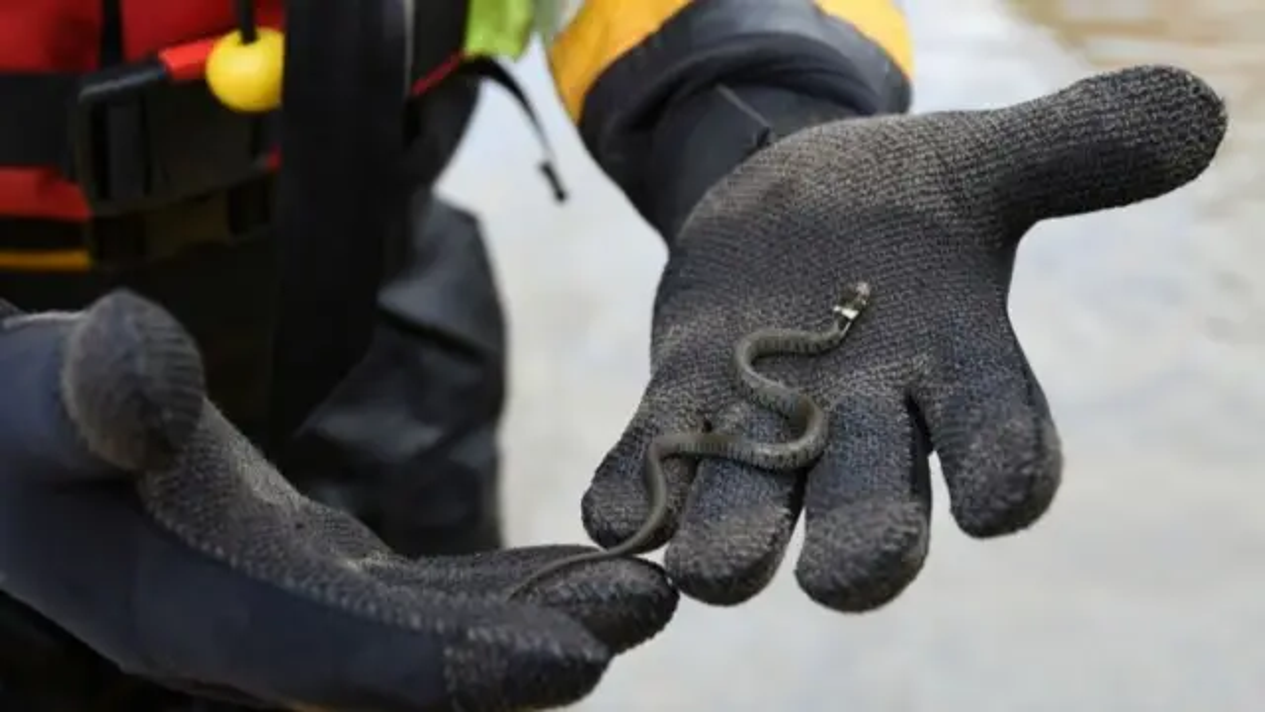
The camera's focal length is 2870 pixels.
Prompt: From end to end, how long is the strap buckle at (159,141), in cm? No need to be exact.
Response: 7

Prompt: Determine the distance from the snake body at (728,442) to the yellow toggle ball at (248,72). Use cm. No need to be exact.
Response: 23

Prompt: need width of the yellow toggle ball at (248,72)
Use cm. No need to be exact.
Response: 3

